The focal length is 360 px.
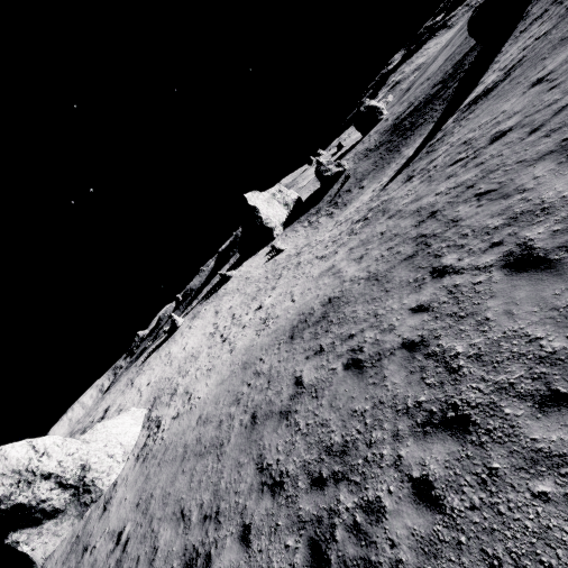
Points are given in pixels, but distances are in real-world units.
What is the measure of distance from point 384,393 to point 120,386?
36.3 meters

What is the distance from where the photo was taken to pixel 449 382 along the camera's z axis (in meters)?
5.69

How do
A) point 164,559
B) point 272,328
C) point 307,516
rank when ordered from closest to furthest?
1. point 307,516
2. point 164,559
3. point 272,328

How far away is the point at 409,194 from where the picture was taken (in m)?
17.0

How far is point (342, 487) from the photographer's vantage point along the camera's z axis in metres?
5.92

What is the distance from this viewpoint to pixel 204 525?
335 inches

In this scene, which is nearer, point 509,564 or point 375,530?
point 509,564

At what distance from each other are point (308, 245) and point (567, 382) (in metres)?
31.9

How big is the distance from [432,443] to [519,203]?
5.74 meters

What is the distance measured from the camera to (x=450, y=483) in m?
4.47

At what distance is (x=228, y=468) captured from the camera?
9731 mm

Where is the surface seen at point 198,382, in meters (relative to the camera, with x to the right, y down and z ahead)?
(-4.69, 5.38, 19.74)

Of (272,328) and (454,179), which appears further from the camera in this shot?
(272,328)

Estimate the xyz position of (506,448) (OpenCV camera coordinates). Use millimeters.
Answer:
(2649, 1951, 4211)

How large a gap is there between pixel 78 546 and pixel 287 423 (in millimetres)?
11401

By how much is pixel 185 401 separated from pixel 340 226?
18287 mm

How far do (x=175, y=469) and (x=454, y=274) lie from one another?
11.1 metres

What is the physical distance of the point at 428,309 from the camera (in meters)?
7.67

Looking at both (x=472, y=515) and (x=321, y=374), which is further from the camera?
(x=321, y=374)

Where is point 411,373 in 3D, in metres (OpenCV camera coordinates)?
(2.36, 1.65, 6.60)

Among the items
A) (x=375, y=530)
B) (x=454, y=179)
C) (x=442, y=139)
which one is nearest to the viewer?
(x=375, y=530)

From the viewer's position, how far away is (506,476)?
3.99 m

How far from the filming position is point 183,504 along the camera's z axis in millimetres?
10207
